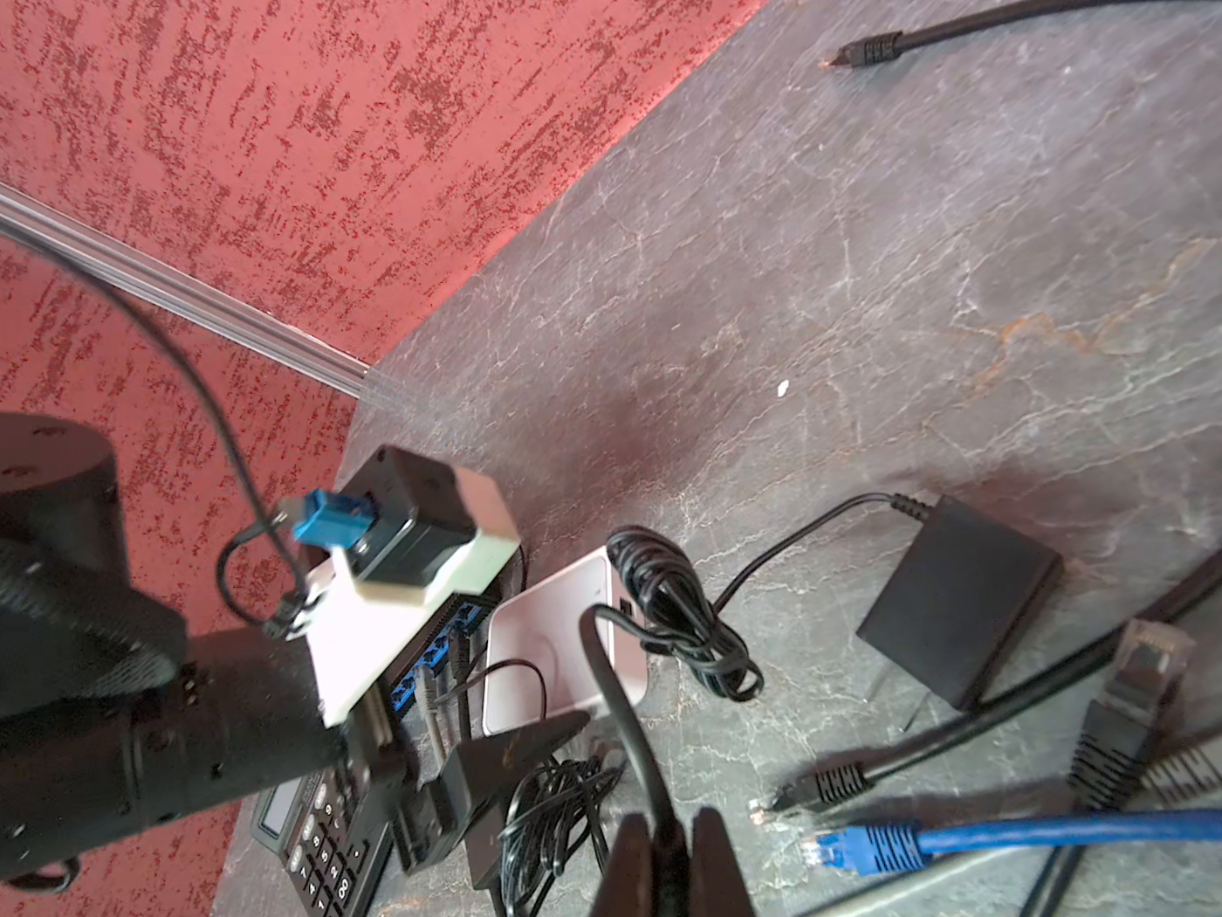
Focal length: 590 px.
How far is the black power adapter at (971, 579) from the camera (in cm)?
16.7
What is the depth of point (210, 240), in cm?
64.8
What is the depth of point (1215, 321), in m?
0.167
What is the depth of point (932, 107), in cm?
26.1
